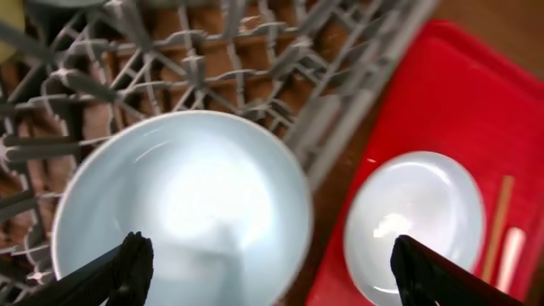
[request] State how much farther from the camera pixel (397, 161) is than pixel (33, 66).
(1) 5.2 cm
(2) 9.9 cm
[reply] 2
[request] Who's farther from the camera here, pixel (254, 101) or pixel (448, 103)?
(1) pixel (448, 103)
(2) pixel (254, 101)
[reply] 1
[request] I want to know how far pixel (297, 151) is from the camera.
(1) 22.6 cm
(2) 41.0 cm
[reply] 1
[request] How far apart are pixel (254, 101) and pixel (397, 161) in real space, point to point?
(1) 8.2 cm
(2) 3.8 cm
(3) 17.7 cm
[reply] 3
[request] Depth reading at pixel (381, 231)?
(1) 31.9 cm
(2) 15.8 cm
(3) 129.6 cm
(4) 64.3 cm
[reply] 1
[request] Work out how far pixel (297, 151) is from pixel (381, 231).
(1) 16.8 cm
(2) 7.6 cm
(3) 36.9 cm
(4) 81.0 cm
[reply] 1
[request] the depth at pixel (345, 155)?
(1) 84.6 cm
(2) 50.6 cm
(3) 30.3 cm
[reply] 3
